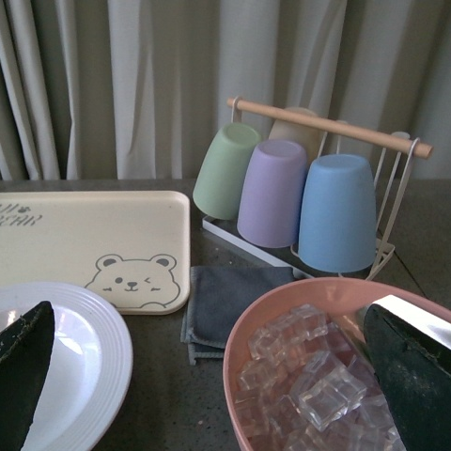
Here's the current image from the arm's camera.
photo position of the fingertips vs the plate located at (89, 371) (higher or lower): higher
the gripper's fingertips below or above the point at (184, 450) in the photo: above
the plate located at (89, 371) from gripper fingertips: 0.270 m
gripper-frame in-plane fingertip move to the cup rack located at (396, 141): right: 0.207 m / down: 0.039 m
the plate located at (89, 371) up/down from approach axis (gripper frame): down: 0.207 m
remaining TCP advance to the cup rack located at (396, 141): 0.288 m
